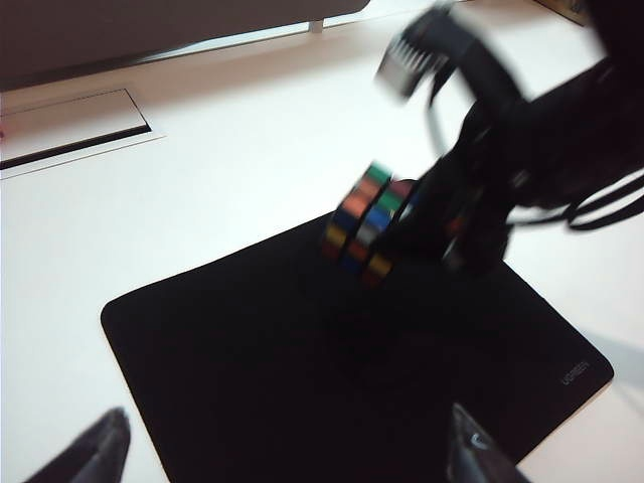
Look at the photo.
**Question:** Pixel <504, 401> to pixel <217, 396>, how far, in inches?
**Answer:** Approx. 9.3 in

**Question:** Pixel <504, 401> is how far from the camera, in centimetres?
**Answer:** Approx. 38.5 cm

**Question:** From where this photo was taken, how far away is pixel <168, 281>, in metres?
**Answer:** Approx. 0.418 m

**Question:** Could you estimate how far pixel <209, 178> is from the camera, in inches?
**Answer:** Approx. 20.1 in

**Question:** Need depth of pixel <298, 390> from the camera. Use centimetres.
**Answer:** Approx. 36.8 cm

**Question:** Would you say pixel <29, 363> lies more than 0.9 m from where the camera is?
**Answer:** No

